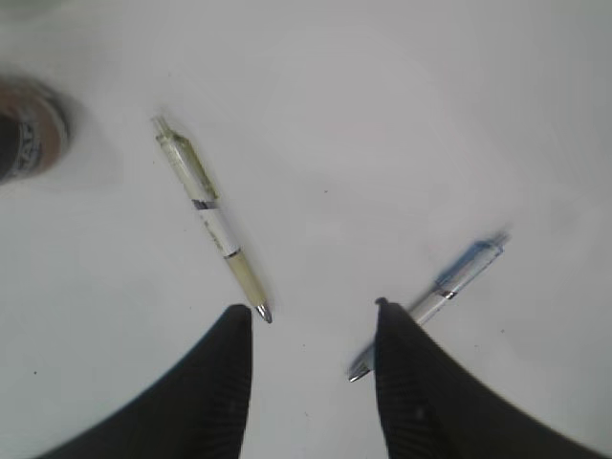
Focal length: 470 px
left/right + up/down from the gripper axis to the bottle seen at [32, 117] Left: 13.3 cm, then up: 3.5 cm.
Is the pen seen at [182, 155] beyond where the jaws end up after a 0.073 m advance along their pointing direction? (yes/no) Yes.
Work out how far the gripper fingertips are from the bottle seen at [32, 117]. 18.6 cm.
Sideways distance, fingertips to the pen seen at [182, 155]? Left: 7.8 cm.
